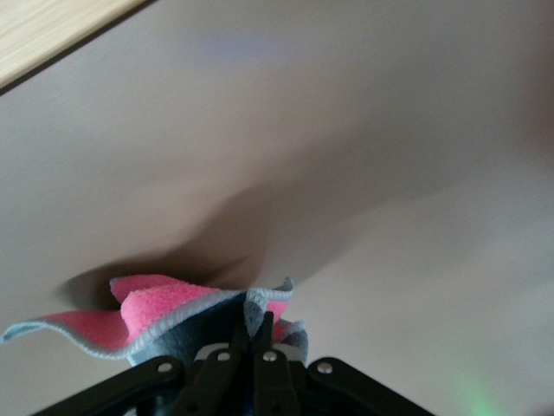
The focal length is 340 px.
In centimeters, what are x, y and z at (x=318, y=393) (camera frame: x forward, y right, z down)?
(10.5, 1.2, 5.8)

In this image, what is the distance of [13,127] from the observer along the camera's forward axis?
176 mm

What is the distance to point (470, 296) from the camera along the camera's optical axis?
0.294m

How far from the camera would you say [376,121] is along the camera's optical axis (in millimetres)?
200

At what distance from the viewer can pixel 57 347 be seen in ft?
0.861

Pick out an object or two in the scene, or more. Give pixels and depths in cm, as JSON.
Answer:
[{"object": "cloth", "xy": [147, 315], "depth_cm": 15.5}]

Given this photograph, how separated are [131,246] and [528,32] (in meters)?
0.270

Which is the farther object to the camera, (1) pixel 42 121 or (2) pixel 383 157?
(2) pixel 383 157

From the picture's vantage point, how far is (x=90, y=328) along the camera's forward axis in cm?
19.6

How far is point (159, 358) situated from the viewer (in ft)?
0.370

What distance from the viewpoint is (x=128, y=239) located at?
8.67 inches

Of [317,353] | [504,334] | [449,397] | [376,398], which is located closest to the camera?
[376,398]

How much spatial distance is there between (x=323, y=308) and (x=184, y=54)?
0.211 meters

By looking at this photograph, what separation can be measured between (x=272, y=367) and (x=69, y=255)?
17.7 cm

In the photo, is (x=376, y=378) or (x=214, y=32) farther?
(x=376, y=378)

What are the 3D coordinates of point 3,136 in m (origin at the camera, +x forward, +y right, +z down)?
(0.177, -0.147, -0.039)

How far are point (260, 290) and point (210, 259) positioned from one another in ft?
0.308

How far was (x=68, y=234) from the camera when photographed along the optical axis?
0.213 m
